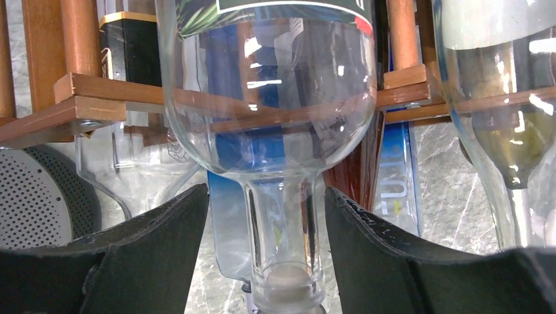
Which horizontal side of the robot's hand does the leafy label @ [196, 15] occupy in the photo? Format: JSON
Answer:
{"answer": "left"}
What sideways direction in this view does the blue label @ [395, 172] need to be moved for it to be in line with the gripper? Format: JSON
Answer:
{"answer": "left"}
Is the wine bottle @ [268, 118] located at a straight-line distance of at most 10 cm from the gripper's fingertips? Format: JSON
Answer:
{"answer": true}
If the gripper picked up the wine bottle @ [268, 118], would it bring it closer to the camera or farther from the camera to place it at the blue label @ [395, 172]? Format: JSON
Answer:
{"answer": "farther"}
